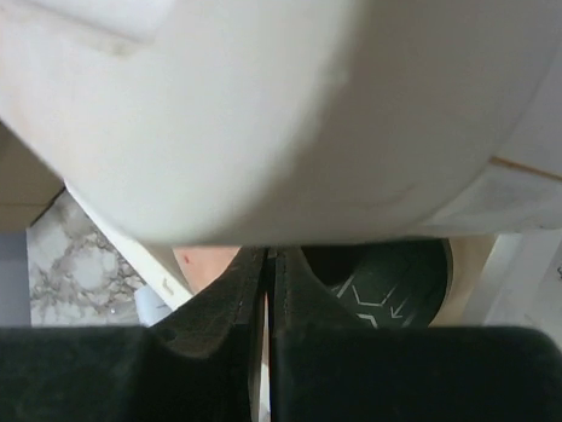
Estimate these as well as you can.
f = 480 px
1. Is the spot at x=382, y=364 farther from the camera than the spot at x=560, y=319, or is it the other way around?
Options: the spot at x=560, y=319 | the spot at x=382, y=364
the spot at x=560, y=319
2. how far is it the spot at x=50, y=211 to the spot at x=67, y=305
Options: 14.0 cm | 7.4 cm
14.0 cm
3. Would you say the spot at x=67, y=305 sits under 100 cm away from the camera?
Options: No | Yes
Yes
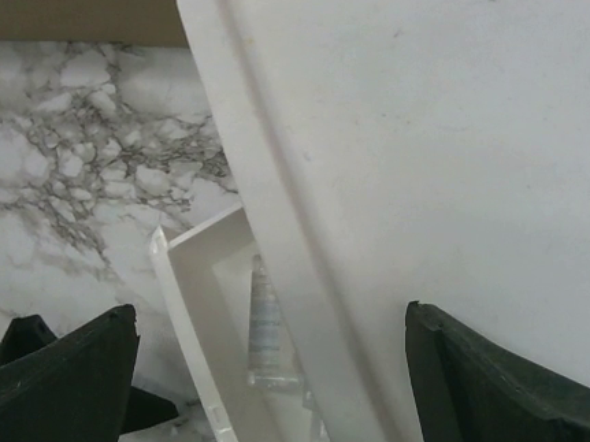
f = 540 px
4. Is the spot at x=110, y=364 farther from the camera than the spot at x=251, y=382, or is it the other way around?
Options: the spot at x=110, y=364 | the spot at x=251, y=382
the spot at x=251, y=382
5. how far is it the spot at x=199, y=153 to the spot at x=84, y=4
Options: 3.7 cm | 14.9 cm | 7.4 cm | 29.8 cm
14.9 cm
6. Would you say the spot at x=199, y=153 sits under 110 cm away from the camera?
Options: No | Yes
Yes
